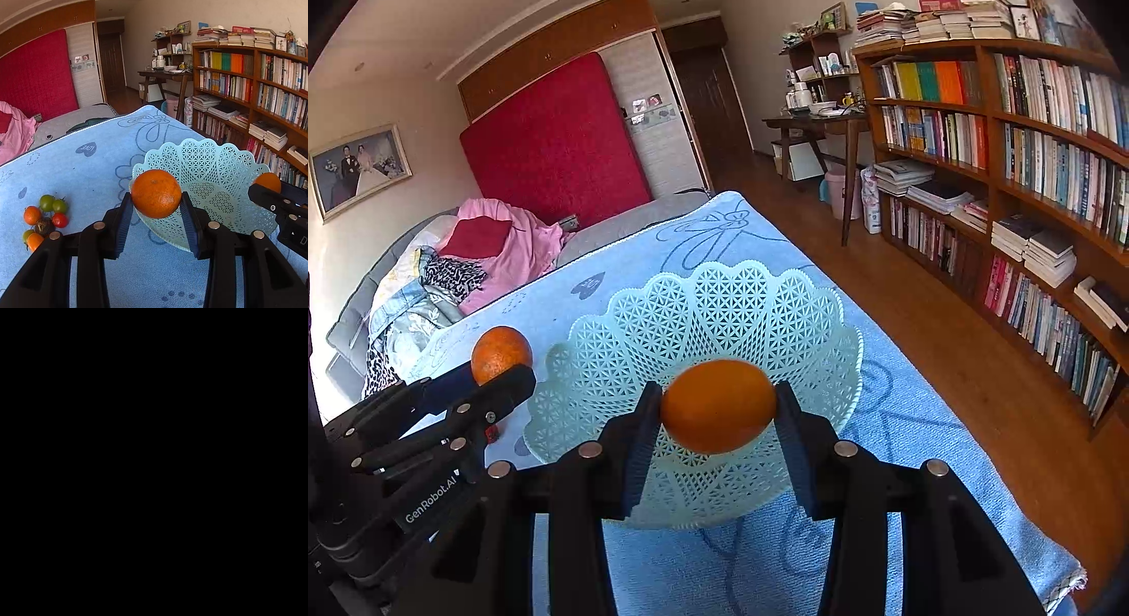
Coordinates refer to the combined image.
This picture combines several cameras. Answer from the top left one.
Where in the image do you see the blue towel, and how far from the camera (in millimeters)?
[82,172], 319 millimeters

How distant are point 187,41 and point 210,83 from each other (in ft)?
2.984

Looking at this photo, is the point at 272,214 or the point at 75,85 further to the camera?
the point at 75,85

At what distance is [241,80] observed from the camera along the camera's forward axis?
3.739ft

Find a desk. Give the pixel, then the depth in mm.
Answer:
[170,77], 1650 mm

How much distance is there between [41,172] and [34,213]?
0.167 m

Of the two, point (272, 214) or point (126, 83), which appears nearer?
point (272, 214)

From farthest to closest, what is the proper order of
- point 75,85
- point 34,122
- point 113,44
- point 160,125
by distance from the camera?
point 113,44 → point 75,85 → point 34,122 → point 160,125

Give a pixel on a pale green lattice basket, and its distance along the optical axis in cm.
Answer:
(207,152), 28.3 cm

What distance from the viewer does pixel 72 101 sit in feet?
8.446

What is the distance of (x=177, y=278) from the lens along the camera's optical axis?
0.141 m

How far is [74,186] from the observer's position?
0.285 metres

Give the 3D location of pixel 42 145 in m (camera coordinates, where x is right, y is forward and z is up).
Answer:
(-0.417, 0.465, 0.033)

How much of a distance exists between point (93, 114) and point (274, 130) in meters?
1.965

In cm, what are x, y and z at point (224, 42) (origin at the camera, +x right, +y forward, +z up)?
(65.3, 104.2, 104.3)

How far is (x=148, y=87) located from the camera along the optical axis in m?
2.692

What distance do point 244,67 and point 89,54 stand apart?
3007 mm

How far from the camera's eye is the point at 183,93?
1.709 m

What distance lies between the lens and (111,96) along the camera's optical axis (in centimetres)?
413.1

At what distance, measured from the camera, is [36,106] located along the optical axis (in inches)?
87.03

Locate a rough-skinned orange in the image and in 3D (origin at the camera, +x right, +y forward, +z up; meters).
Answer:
(156, 192), at (0.002, 0.105, -0.026)
